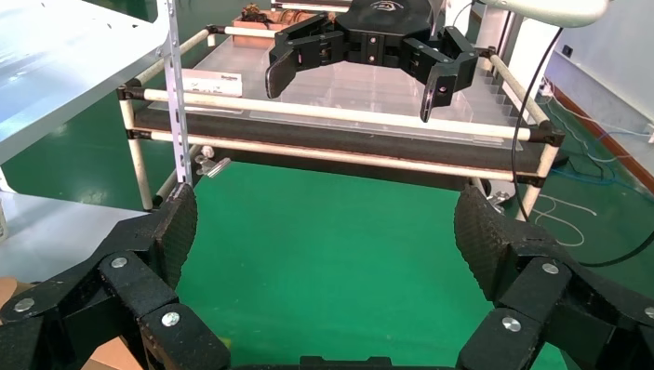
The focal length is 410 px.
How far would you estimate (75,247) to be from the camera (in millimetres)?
725

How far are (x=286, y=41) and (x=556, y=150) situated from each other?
84.0 centimetres

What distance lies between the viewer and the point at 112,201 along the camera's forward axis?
2058 millimetres

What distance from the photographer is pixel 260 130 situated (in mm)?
1004

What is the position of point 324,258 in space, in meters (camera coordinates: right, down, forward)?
(-0.005, 0.113, 0.623)

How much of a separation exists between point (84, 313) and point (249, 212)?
0.602 m

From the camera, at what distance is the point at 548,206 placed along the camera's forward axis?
2.305 m

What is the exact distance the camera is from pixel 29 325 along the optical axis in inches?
3.21

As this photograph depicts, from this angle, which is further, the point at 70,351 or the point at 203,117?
the point at 203,117

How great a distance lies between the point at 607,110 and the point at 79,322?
3.496 m

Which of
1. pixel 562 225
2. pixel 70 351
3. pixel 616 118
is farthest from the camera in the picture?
pixel 616 118

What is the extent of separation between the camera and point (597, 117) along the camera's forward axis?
2990 mm

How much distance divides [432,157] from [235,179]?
492 millimetres

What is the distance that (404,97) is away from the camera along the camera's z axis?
44.46 inches

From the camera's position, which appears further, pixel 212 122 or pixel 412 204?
pixel 212 122

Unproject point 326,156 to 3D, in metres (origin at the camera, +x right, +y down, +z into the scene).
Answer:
(-0.004, -0.070, 1.001)

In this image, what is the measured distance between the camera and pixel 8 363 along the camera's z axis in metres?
0.072

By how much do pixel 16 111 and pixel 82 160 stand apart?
2252 millimetres

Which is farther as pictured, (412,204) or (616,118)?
(616,118)

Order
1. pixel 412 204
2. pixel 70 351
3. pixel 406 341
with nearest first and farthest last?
pixel 70 351 → pixel 406 341 → pixel 412 204

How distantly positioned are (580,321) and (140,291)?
104mm

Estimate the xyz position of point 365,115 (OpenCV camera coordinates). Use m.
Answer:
(0.089, -0.164, 0.960)

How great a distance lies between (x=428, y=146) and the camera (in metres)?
1.000
